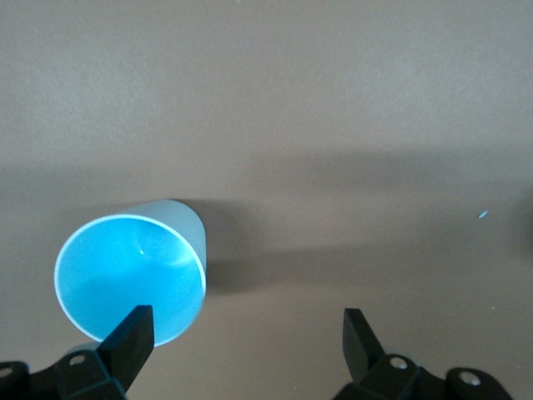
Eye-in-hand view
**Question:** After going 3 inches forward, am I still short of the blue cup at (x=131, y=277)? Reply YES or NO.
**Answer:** NO

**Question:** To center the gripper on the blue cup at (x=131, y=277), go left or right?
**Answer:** left

